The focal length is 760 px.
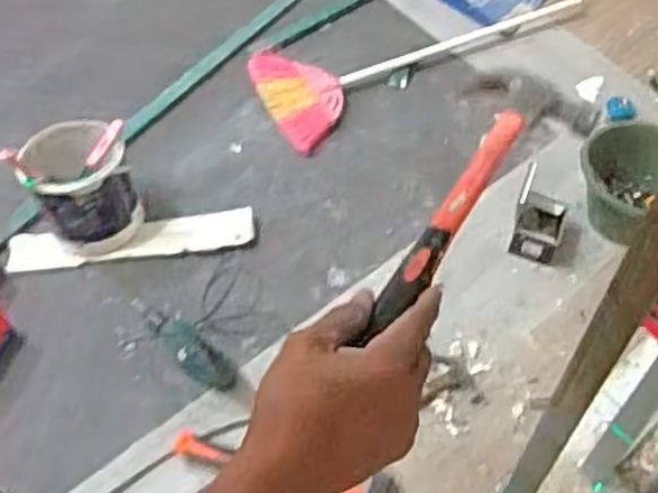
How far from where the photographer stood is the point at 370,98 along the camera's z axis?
1.75 metres

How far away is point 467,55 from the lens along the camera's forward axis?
182.7 centimetres

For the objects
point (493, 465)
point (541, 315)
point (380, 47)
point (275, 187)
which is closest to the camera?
point (493, 465)

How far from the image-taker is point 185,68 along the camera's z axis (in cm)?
178.0

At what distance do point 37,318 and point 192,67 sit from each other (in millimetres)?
650

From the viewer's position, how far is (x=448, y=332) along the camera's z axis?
4.741 ft

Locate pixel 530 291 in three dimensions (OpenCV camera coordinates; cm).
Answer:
(39.9, 8.9, 147.5)

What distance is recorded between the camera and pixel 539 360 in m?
1.38

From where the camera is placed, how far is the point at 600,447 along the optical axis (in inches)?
50.74

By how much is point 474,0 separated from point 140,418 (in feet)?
4.26

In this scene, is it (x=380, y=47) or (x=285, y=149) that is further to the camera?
(x=380, y=47)

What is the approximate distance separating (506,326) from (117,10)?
1205 mm

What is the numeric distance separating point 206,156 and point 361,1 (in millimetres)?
641

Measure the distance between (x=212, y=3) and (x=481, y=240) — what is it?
35.79 inches

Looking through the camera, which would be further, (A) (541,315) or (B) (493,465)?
(A) (541,315)

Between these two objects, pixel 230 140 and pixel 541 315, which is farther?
pixel 230 140

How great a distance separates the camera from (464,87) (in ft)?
5.81

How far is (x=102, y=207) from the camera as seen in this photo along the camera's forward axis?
1516mm

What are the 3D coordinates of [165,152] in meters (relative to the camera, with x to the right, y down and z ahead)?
(-0.344, -0.205, 1.680)

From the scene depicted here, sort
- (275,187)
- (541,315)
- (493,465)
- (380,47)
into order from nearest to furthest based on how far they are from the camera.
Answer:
(493,465) < (541,315) < (275,187) < (380,47)

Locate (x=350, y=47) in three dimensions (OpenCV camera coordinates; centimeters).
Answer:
(5.5, -49.8, 187.4)

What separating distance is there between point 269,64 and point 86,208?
1.917 feet

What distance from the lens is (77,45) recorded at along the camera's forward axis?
6.119 ft
